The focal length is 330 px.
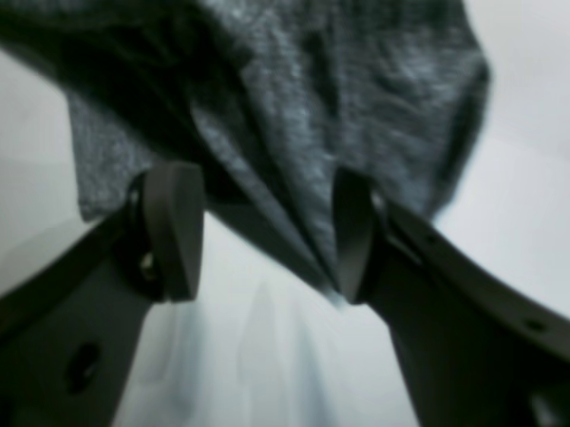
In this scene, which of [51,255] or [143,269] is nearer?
[143,269]

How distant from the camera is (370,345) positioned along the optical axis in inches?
6.78

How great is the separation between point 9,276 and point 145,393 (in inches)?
3.24

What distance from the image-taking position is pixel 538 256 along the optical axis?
204 millimetres

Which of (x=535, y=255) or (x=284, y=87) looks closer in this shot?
(x=284, y=87)

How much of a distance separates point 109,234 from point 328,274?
11.6cm

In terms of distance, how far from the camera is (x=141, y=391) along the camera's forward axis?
144mm

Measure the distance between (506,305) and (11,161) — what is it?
0.198 m

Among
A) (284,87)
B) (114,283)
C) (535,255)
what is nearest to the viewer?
(114,283)

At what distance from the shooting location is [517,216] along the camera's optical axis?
0.673 feet

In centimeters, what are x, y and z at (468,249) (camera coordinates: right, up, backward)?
(10.5, -2.1, -19.3)

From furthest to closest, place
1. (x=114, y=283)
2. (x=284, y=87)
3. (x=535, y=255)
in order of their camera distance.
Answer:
(x=535, y=255)
(x=284, y=87)
(x=114, y=283)

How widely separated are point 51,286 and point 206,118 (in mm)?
117

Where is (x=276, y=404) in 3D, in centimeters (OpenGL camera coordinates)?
(-0.4, -9.2, -15.6)

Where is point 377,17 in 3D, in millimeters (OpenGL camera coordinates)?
(39, 83, -139)

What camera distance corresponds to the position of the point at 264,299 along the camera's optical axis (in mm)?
164

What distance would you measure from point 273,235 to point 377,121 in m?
0.076

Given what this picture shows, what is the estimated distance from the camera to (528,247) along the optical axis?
20.3 cm

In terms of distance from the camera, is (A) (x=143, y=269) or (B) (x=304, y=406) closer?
(A) (x=143, y=269)

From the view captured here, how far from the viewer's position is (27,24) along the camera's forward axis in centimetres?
15.6

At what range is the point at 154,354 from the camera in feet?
0.487

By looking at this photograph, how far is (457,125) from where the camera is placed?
16.7 cm

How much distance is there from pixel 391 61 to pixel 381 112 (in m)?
0.022
